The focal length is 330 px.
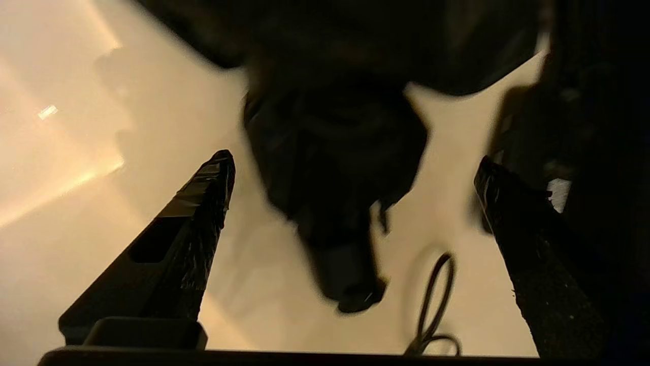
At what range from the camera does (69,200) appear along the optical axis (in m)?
0.23

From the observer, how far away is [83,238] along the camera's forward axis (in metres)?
0.24

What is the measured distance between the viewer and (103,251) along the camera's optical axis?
247mm

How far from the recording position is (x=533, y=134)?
0.803 feet

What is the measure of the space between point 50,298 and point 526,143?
376mm

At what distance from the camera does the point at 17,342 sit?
0.803ft

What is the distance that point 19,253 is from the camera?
0.22m

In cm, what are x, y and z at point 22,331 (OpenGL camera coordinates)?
(-22.8, -11.0, -24.3)

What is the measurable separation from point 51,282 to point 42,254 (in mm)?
24

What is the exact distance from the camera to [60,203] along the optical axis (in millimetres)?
225

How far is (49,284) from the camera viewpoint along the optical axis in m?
0.24

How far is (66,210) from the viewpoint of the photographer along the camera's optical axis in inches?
8.98

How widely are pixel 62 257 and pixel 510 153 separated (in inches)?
13.30

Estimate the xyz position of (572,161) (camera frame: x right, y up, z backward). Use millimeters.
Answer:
(202, 19, -268)

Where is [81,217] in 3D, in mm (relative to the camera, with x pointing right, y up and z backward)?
(-177, -24, -233)

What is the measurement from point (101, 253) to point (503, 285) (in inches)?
13.53
